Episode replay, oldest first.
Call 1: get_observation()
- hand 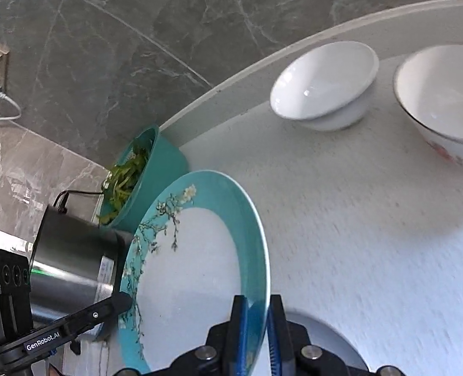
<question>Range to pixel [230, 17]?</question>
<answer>Approximately 27.7 centimeters.</answer>
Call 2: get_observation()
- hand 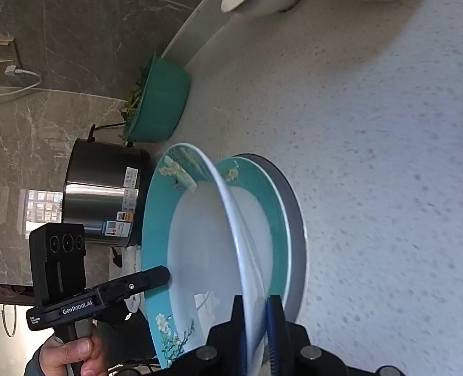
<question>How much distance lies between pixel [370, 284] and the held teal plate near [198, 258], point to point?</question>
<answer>Close to 15.8 centimeters.</answer>
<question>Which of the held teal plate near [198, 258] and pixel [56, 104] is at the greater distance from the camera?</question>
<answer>Pixel [56, 104], by depth.</answer>
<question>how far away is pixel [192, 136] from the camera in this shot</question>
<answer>The camera is 39.6 centimeters from pixel [192, 136].</answer>
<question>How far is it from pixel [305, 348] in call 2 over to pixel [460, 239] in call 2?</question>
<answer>Around 9.4 centimeters, point to point.</answer>
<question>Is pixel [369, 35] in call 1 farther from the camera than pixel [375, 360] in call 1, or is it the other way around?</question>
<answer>Pixel [369, 35] in call 1 sits farther back.</answer>
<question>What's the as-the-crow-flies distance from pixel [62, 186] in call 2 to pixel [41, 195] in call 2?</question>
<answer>I get 7.3 centimeters.</answer>
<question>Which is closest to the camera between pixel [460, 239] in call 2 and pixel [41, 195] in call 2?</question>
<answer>Pixel [460, 239] in call 2 sits closer.</answer>
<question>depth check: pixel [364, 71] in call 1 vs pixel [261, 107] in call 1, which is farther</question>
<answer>Looks like pixel [261, 107] in call 1.</answer>
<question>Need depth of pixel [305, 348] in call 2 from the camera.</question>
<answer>Roughly 7.0 centimeters from the viewpoint.</answer>
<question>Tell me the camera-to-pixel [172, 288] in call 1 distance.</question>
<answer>The camera is 18.8 centimeters from pixel [172, 288] in call 1.</answer>
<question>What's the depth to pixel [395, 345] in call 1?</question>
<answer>Approximately 12.6 centimeters.</answer>
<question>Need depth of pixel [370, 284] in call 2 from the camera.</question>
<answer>The depth is 12.5 centimeters.</answer>
